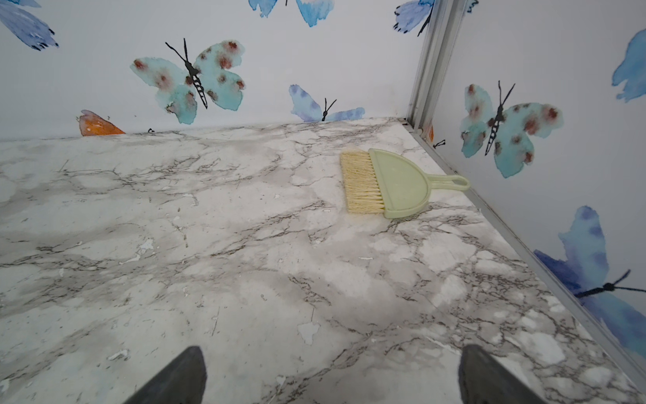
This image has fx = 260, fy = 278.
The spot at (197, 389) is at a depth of 9.1 cm.
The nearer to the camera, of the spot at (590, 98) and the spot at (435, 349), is the spot at (435, 349).
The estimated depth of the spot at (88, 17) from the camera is 33.5 cm.
